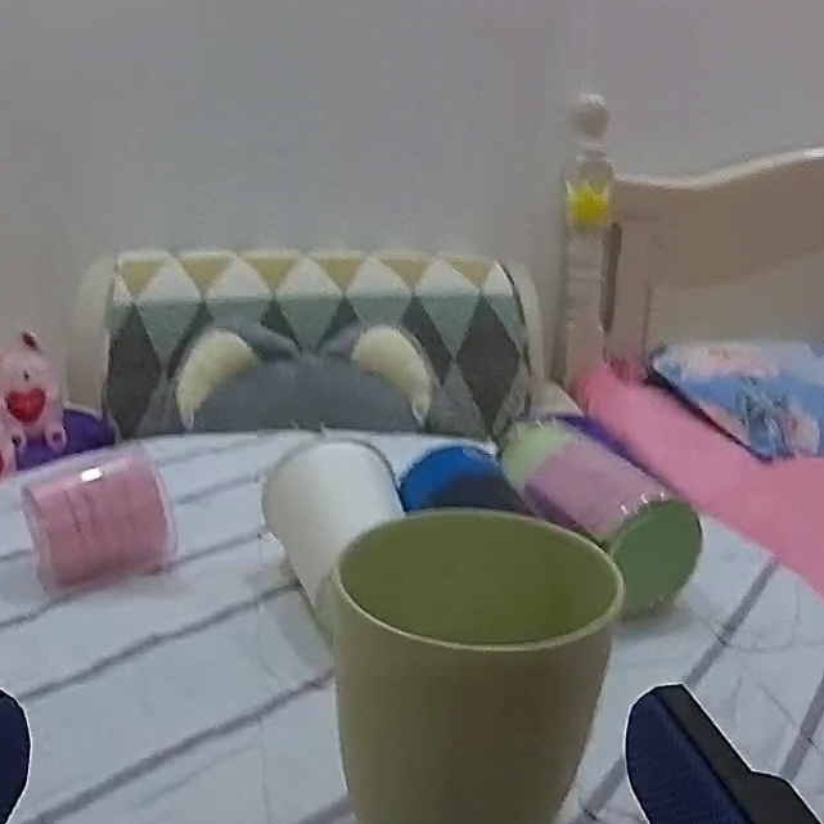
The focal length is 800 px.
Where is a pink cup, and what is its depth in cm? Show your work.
Position in the image: (99, 517)
Opposite edges: (31, 534), (167, 503)
Size in pixels = √((167 - 31)² + (534 - 503)²) = 139 px
Actual size ≈ 7.2 cm
Distance = focal length · actual size / size in pixels = 800 · 7.2 / 139 = 41.4 cm
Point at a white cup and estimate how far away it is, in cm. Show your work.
Position in the image: (328, 494)
Opposite edges: (284, 549), (398, 489)
Size in pixels = √((398 - 284)² + (549 - 489)²) = 129 px
Actual size ≈ 6.2 cm
Distance = focal length · actual size / size in pixels = 800 · 6.2 / 129 = 38.4 cm
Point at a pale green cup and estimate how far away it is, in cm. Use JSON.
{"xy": [442, 726], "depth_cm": 18.4}
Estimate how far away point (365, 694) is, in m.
0.196
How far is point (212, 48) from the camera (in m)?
1.197
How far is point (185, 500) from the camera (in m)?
0.500
